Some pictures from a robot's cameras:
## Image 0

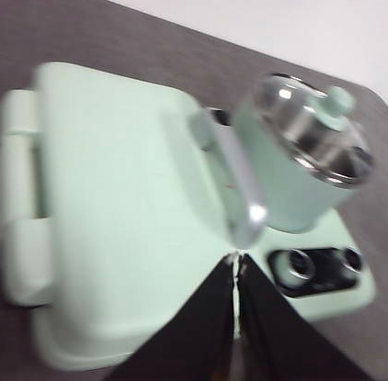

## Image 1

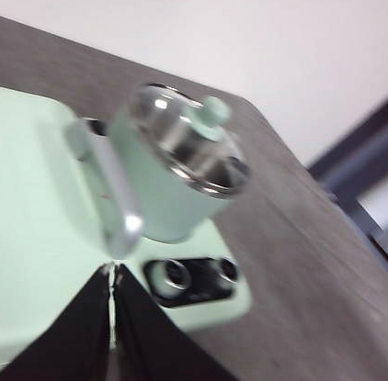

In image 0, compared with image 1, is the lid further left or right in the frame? right
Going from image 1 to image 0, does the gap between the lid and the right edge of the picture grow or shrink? shrink
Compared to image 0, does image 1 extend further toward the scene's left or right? right
